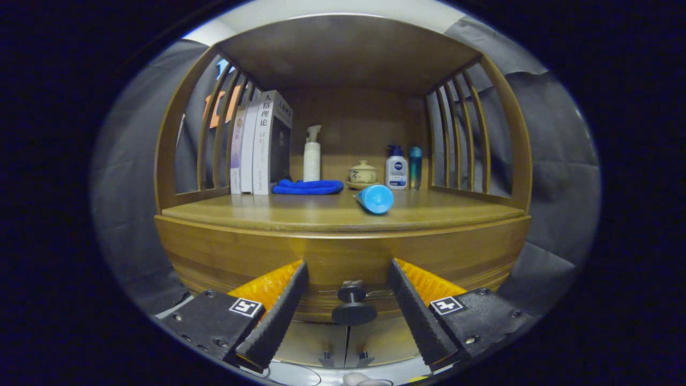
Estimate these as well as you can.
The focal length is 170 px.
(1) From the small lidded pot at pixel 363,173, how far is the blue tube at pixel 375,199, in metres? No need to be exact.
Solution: 0.24 metres
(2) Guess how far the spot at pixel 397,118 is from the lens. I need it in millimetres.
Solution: 468 millimetres
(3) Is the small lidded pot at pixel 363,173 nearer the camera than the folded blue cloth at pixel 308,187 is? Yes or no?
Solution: no
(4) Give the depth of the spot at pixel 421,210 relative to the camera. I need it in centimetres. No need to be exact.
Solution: 19 centimetres
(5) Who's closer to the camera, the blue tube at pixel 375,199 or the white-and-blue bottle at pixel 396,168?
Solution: the blue tube
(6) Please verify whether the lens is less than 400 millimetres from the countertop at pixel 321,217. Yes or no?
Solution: yes
